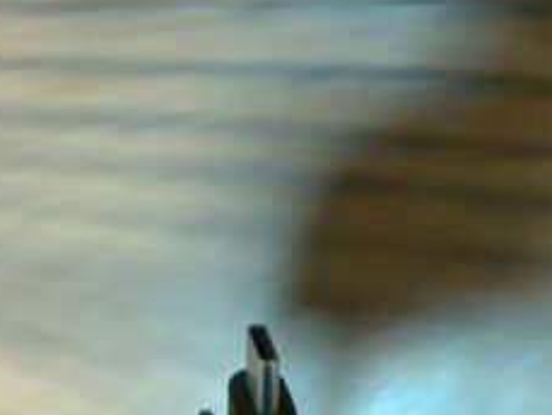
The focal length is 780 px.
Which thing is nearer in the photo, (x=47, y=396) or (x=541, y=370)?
(x=541, y=370)

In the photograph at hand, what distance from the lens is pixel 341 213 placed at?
11.1 centimetres

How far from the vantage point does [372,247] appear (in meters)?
0.112

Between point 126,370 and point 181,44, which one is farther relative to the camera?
point 126,370

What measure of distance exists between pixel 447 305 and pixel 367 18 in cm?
4.2

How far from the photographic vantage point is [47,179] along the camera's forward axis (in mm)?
124

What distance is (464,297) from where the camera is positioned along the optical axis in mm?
111

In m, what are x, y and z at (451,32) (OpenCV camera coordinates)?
(0.022, -0.022, 0.098)

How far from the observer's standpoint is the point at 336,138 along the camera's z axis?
0.353ft

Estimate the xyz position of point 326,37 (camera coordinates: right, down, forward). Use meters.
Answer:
(0.007, -0.022, 0.103)

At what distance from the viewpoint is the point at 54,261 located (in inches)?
5.10

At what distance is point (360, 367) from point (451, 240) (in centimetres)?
2.6

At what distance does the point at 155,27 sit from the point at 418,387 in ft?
0.214

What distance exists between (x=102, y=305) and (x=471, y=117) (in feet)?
0.220

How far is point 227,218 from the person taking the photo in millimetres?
117

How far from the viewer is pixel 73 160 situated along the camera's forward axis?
0.121 metres

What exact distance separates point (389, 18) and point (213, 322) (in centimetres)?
5.5

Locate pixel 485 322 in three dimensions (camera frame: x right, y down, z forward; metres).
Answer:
(0.030, 0.016, 0.111)

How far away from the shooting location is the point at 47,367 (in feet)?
0.454
